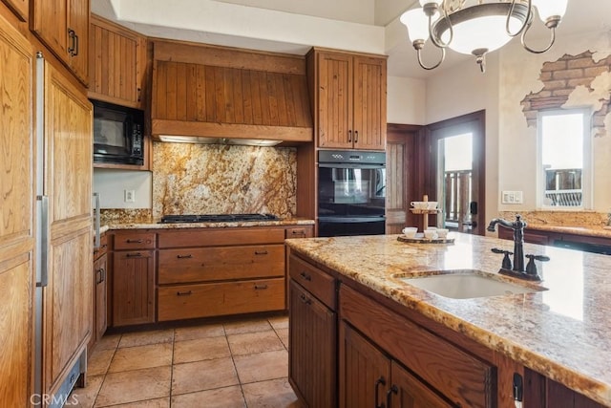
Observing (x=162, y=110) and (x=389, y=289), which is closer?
(x=389, y=289)

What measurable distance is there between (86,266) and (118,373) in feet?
2.58

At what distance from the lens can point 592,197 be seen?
3.16m

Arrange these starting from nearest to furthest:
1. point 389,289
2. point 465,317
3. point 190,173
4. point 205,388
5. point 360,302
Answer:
point 465,317 < point 389,289 < point 360,302 < point 205,388 < point 190,173

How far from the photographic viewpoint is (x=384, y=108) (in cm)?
372

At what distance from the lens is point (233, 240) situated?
3.20m

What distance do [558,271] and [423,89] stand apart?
3614 mm

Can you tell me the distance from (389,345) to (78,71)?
2.08m

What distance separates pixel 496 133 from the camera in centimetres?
347

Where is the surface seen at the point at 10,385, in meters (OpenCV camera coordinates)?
(-1.00, 0.62, 1.24)

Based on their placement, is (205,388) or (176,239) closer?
(205,388)

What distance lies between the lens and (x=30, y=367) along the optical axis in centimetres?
141

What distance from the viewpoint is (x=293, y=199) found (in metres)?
3.98

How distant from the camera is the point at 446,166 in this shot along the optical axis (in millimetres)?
4266

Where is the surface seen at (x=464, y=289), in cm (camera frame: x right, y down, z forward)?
(61, 33, 139)

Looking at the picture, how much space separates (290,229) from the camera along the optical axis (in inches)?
132

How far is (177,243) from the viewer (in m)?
3.07

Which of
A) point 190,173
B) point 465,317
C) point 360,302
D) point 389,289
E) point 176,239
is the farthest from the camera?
point 190,173

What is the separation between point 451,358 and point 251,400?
5.10 feet

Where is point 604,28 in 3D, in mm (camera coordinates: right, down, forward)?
(2514, -1475, 3066)

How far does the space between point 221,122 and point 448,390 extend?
286 cm

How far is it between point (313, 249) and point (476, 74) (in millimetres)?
2955

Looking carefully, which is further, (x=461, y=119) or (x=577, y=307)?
(x=461, y=119)
